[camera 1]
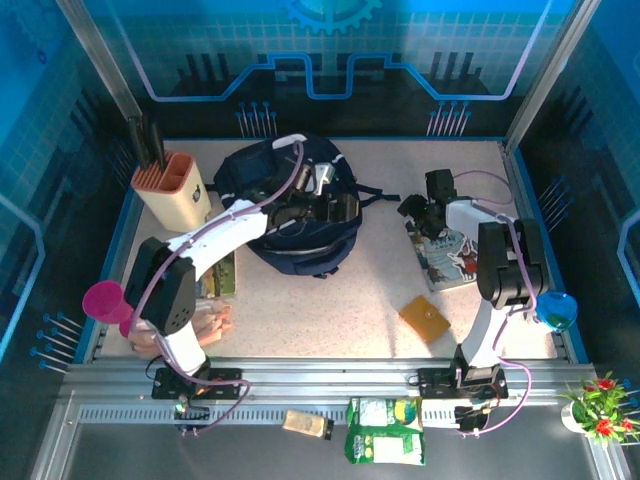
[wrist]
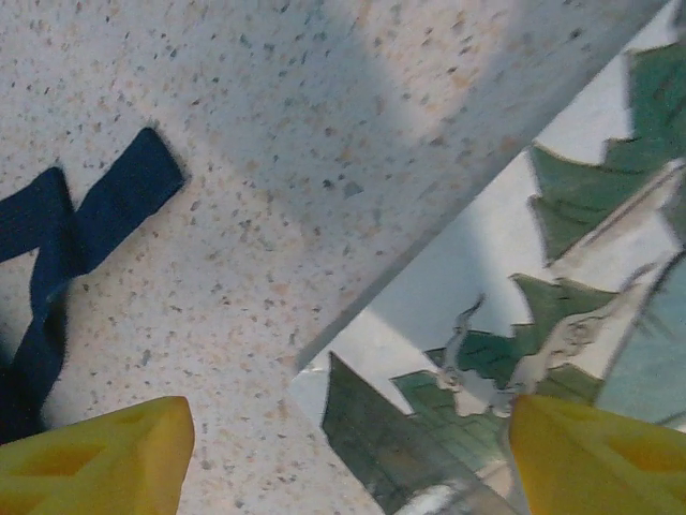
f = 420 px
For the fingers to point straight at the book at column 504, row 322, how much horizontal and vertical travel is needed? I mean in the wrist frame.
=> 1.4 in right and 0.6 in up should do it.
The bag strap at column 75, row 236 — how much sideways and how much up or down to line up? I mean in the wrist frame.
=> Just 3.8 in left and 0.6 in up.
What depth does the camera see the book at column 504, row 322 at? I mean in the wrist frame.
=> The book at column 504, row 322 sits about 3.8 in away.
